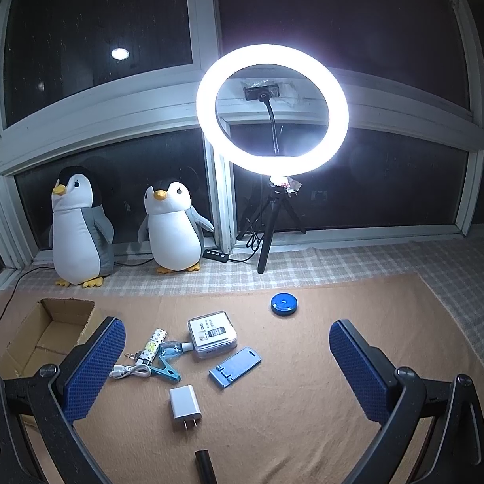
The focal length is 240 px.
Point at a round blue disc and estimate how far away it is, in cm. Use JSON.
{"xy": [284, 303], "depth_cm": 43.8}
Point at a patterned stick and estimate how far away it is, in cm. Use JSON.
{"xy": [155, 343], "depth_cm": 38.0}
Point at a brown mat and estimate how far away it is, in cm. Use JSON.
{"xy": [304, 410], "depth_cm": 26.7}
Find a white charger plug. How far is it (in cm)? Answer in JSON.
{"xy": [184, 403], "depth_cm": 27.3}
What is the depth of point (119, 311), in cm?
46.4
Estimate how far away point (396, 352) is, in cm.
31.3
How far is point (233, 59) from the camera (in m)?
0.284
